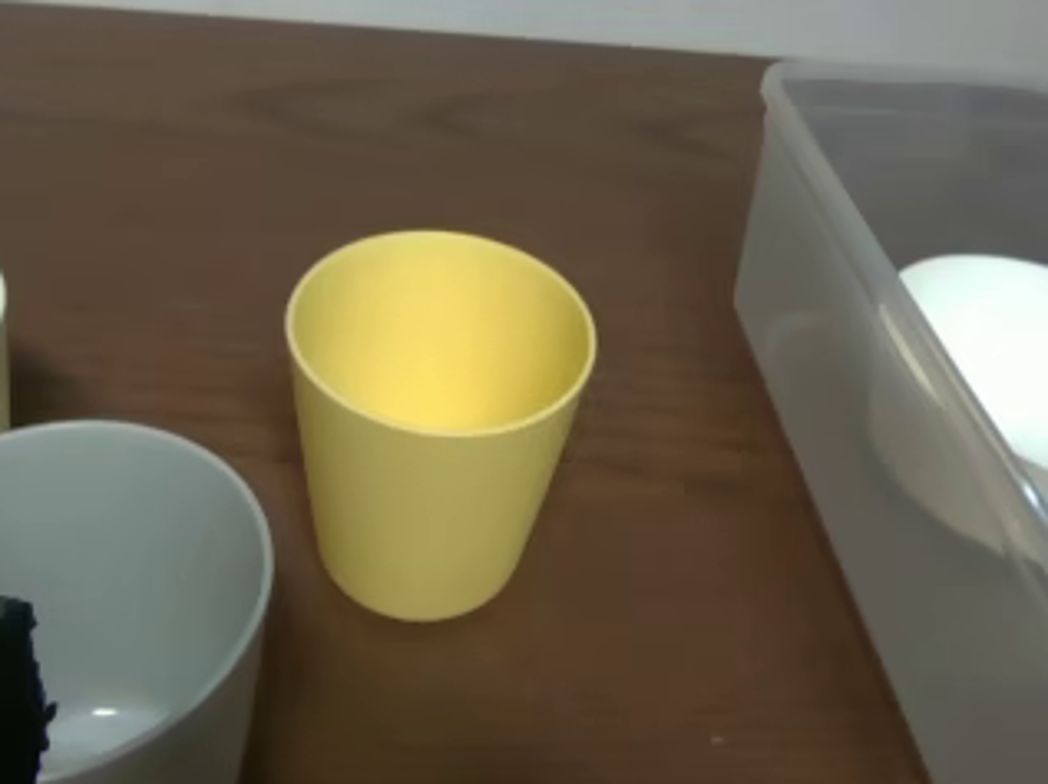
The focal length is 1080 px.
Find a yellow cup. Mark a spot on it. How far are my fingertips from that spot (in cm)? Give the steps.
Where the fingertips would meet: at (523, 648), depth ≈ 9.5 cm
Yellow cup: at (441, 332), depth ≈ 30.2 cm
Forward = object depth - fingertip depth = 30.2 - 9.5 = 20.7 cm
Right of the fingertips ≈ -2.5 cm
Down from the fingertips ≈ -1.6 cm
Distance = sqrt(forward^2 + right^2 + down^2) = sqrt(20.7^2 + (-2.5)^2 + (-1.6)^2) = 20.9 cm
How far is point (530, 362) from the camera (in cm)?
28.8
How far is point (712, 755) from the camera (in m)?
0.271
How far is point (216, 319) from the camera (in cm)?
38.2
